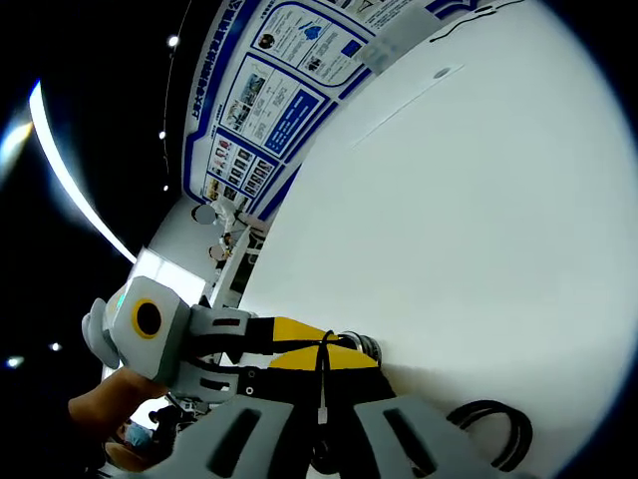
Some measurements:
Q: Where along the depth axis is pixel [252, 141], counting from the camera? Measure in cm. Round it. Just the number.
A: 245
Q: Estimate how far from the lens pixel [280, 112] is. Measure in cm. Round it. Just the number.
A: 202
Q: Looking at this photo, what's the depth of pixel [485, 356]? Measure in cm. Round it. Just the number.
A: 7
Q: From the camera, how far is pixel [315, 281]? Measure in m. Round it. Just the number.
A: 0.26
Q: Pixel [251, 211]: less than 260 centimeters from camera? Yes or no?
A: no
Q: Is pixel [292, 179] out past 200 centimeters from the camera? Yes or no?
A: yes
